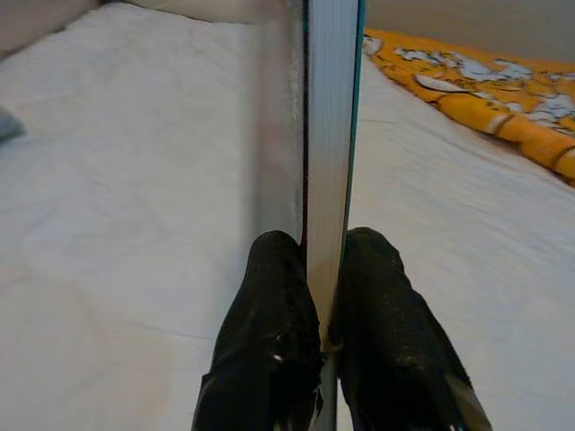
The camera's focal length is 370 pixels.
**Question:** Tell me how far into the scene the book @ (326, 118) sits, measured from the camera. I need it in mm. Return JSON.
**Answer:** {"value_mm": 69}

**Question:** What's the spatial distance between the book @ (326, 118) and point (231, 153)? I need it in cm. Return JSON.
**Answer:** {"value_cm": 45.5}

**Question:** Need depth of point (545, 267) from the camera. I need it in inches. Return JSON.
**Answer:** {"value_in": 17.5}

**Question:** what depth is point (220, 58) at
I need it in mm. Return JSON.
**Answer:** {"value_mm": 790}

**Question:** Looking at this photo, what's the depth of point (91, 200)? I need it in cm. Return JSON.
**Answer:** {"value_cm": 38.5}

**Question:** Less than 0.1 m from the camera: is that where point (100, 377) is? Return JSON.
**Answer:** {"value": false}

